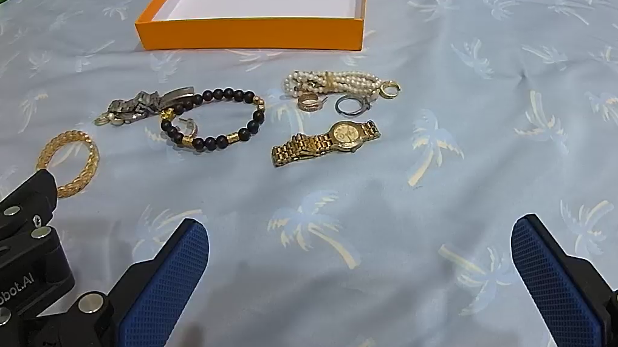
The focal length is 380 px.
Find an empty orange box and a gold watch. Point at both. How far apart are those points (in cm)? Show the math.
Empty orange box: at (250, 33), depth ≈ 29.5 cm
Gold watch: at (326, 140), depth ≈ 24.1 cm
Difference across the image ≈ 10.9 cm
Depth difference = 29.5 - 24.1 = 5.4 cm
Distance = √(difference across the image² + depth difference²) = √(10.9² + 5.4²) = 12.2 cm
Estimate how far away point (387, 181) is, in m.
0.223
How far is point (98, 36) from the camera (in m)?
0.328
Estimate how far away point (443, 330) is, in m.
0.161
